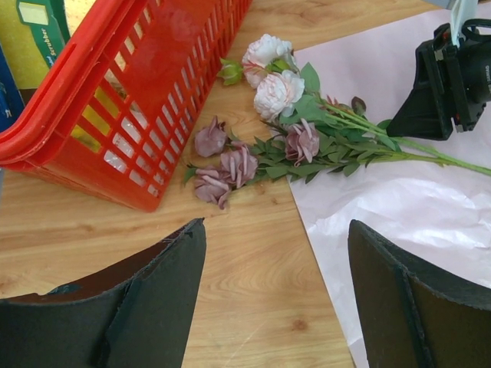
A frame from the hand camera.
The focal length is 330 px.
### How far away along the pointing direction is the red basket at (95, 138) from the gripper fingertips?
About 9.1 cm along the axis.

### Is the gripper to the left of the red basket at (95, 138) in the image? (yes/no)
No

